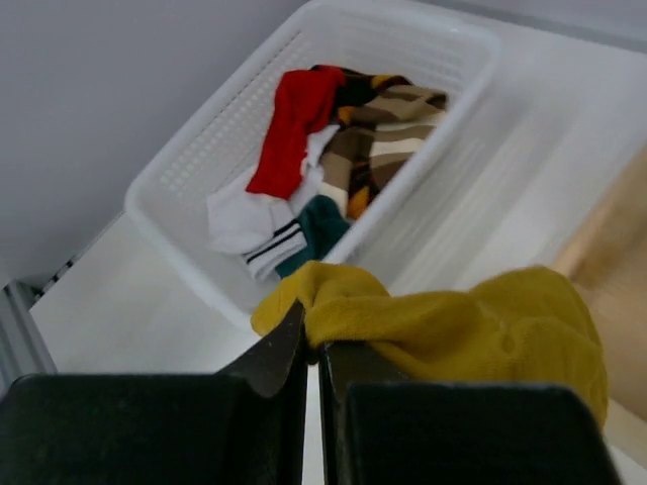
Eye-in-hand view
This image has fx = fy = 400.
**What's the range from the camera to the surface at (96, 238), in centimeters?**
57.9

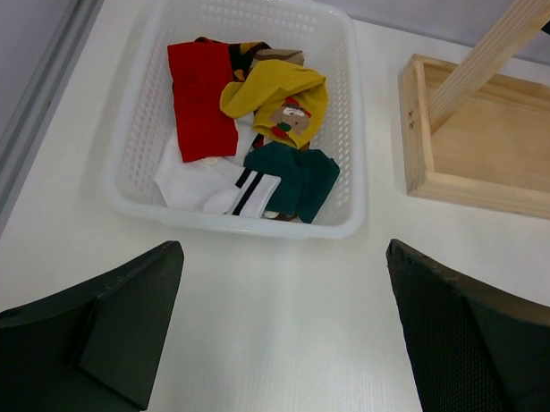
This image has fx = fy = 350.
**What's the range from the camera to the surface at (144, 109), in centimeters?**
39.1

